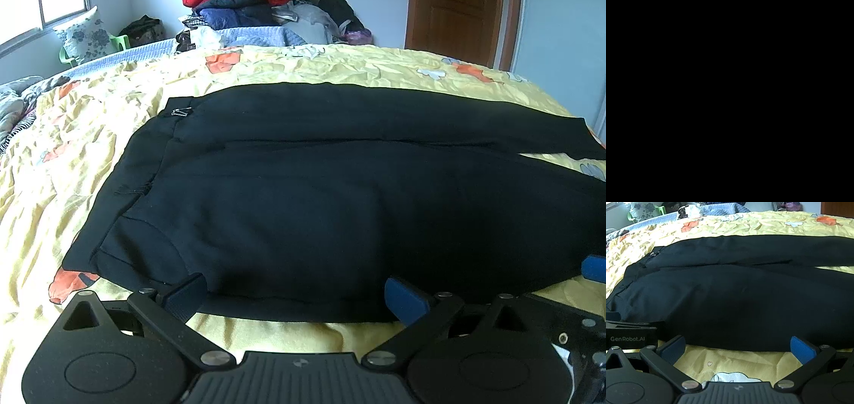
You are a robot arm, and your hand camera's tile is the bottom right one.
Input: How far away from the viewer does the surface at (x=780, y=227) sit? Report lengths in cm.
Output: Approximately 45.3 cm
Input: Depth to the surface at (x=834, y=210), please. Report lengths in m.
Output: Approximately 1.701 m
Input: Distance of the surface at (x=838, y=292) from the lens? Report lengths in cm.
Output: Approximately 20.4 cm
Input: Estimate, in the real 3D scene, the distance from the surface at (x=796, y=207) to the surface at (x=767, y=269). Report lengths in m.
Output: Approximately 2.089 m
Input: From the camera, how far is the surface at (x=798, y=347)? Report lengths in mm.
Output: Approximately 113 mm
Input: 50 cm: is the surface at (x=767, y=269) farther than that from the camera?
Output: No
